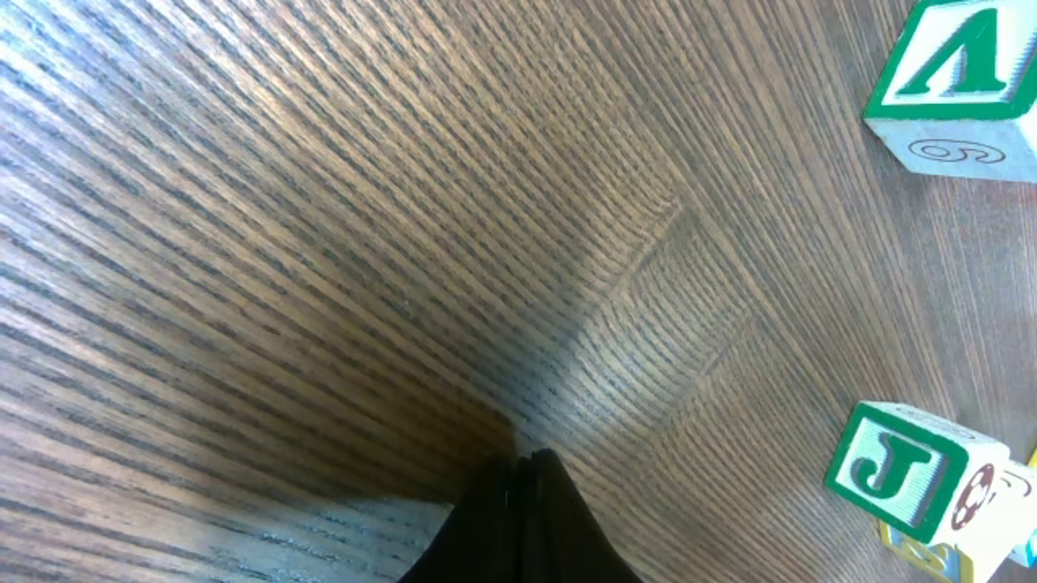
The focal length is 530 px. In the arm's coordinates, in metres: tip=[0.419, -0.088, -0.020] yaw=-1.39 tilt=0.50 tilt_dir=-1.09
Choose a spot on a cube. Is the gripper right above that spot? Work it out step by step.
Cube: at (916, 467)
Where the gripper would land: (508, 468)
Offset right in the picture ≈ 0.117 m
Offset up in the picture ≈ -0.027 m
Picture right, in the arm's axes = (cos(yaw), sin(yaw)) = (cos(-1.39), sin(-1.39)) = (0.180, -0.984)
Picture up, in the arm's axes = (-sin(yaw), cos(yaw)) = (0.984, 0.180)
Move = offset right * picture right + offset up * picture up = 0.117 * (0.180, -0.984) + (-0.027) * (0.984, 0.180) = (-0.006, -0.120) m
Target = tip + move = (0.419, -0.088) + (-0.006, -0.120) = (0.413, -0.208) m
Length of the move = sqrt((-0.006)^2 + (-0.120)^2) = 0.120 m
Lined up (within 0.02 m)? 0.120 >= 0.02, so no
